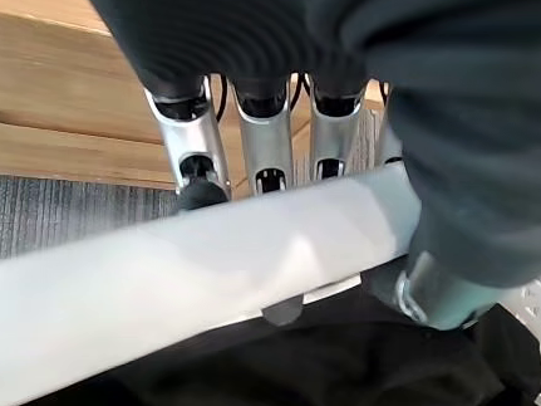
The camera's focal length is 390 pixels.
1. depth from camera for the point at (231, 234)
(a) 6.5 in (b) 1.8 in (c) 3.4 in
(c)
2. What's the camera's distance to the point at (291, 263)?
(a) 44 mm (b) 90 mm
(b)
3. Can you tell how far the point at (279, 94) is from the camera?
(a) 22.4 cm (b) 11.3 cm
(b)
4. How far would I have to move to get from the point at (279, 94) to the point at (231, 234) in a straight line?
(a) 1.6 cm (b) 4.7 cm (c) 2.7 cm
(b)
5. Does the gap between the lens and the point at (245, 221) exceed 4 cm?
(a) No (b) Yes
(b)
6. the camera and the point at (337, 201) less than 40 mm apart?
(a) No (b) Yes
(a)
